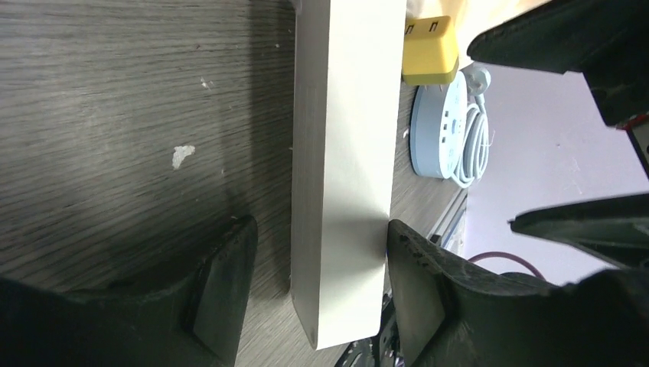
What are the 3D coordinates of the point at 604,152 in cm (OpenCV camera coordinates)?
(42.0, -5.0, 49.0)

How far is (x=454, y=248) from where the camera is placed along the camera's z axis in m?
0.58

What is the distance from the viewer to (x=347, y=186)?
5.03 inches

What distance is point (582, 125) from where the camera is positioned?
49.2cm

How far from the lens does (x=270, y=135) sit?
15.5 cm

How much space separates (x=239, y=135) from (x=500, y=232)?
2.019 feet

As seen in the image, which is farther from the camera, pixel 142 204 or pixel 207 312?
pixel 142 204

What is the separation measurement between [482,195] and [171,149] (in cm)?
60.8

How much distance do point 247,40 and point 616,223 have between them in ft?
0.50

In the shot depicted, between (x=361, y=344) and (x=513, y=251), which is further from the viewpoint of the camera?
(x=513, y=251)

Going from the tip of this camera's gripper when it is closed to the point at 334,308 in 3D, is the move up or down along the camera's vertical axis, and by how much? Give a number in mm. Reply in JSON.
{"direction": "down", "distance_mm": 34}

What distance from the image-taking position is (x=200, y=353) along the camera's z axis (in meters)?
0.08

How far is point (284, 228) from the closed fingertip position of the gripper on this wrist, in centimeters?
3.1

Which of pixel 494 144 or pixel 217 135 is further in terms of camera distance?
pixel 494 144

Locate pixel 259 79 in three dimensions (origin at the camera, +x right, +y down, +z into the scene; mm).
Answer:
(-28, -46, 143)

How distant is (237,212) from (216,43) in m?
0.07

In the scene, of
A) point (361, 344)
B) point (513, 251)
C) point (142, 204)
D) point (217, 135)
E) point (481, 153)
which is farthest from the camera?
point (513, 251)

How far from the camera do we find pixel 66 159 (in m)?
0.09

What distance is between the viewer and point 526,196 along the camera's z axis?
1.872 feet

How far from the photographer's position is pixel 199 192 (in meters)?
0.13

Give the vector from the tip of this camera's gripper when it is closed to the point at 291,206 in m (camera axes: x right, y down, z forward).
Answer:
(-0.014, -0.007, 0.020)

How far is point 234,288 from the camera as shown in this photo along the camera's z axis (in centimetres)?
11.3

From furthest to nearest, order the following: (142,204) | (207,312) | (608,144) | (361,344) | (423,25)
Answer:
1. (608,144)
2. (361,344)
3. (423,25)
4. (142,204)
5. (207,312)

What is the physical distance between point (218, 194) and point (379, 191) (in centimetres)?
6.5

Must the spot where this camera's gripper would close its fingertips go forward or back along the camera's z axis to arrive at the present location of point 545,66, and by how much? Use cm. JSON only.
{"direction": "forward", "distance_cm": 2.6}

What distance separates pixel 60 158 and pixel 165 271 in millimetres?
42

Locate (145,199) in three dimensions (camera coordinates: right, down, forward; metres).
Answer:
(-0.059, 0.005, 0.109)
